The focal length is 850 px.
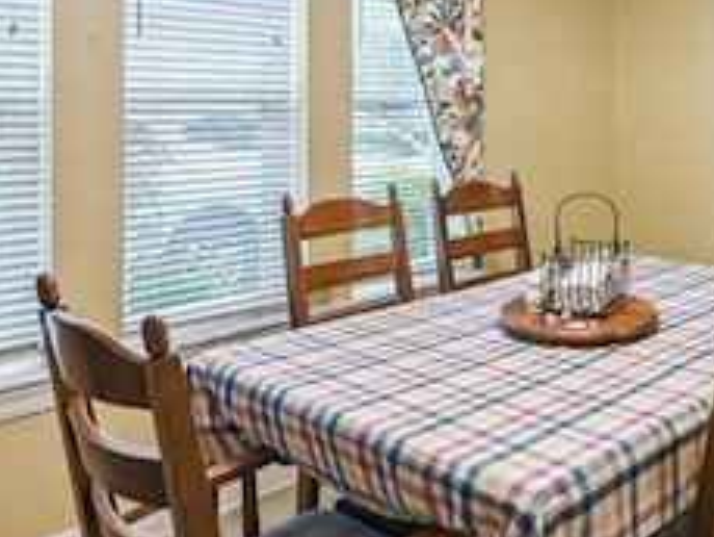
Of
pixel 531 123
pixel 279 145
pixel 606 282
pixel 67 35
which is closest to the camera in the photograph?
pixel 606 282

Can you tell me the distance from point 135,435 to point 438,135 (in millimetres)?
1408

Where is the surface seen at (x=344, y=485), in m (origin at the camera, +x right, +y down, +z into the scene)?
(0.00, 0.37, 1.61)

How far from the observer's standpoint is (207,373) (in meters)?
1.97

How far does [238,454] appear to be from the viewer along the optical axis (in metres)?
1.96

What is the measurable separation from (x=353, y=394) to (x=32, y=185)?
1.37m

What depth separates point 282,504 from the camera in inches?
124

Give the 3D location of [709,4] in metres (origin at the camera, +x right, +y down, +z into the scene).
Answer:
(1.60, -1.20, 3.56)

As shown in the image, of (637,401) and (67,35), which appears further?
(67,35)

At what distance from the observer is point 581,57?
383cm

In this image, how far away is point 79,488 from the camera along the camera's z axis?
1.56m

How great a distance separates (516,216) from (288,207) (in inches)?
31.5

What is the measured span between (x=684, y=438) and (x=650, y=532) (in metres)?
0.16

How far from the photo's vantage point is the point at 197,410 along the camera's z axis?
200 cm

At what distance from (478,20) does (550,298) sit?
166 centimetres

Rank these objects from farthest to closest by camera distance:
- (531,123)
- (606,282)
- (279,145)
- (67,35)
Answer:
(531,123) > (279,145) > (67,35) > (606,282)

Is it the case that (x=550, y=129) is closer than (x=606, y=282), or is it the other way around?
(x=606, y=282)

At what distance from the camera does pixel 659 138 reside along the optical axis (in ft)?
12.7

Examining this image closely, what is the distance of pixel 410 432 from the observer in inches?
59.2

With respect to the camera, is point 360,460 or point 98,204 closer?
point 360,460

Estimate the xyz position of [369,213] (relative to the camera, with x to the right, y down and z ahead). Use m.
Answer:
(0.05, -0.16, 2.51)

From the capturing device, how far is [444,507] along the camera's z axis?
140 centimetres

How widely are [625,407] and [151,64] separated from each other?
1876mm
